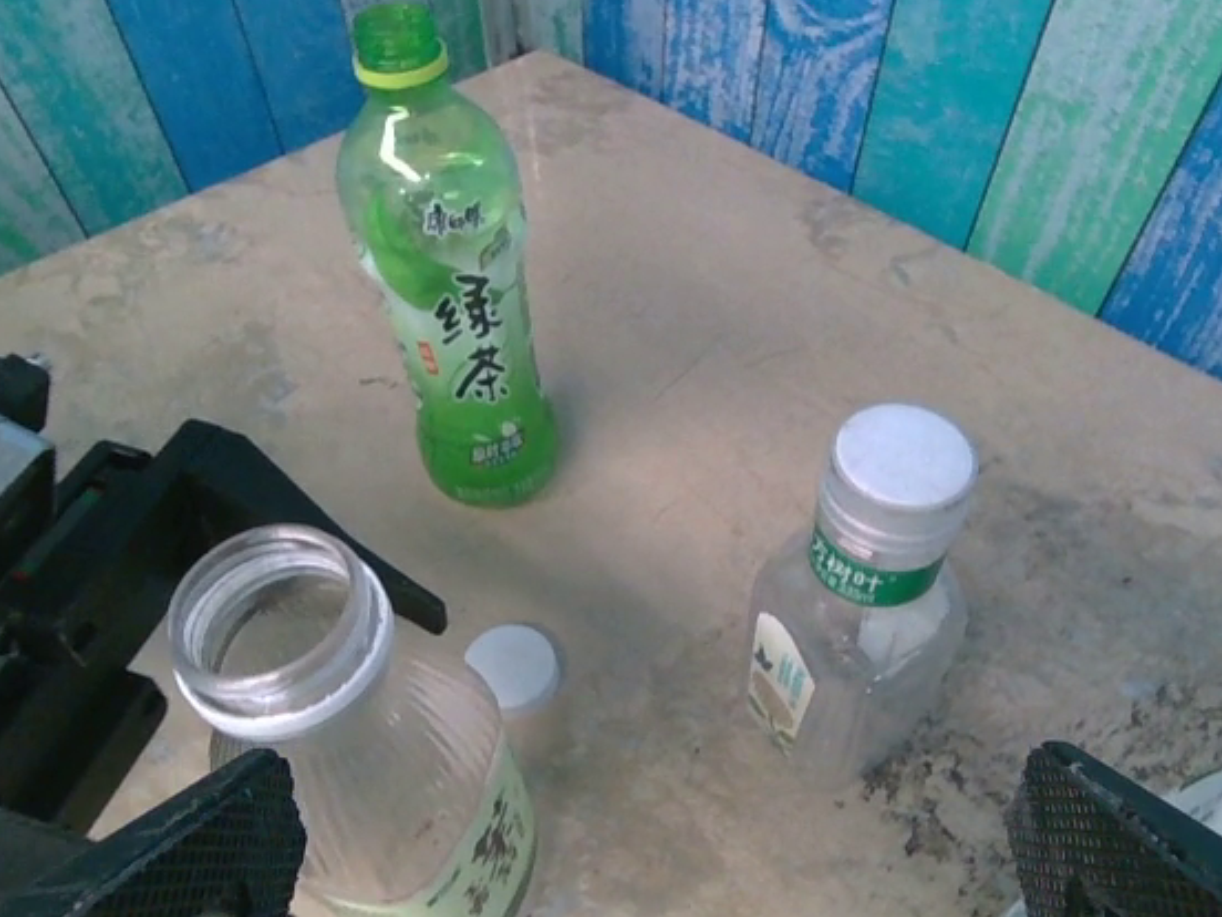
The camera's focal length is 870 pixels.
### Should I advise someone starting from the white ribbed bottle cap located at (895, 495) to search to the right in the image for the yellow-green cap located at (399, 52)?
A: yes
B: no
B

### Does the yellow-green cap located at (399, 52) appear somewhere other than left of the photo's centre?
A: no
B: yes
A

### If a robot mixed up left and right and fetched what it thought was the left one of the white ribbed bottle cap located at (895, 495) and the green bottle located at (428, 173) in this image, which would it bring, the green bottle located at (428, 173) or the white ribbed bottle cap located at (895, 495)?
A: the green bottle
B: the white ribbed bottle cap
B

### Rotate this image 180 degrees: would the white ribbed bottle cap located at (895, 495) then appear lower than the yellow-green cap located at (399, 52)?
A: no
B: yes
A

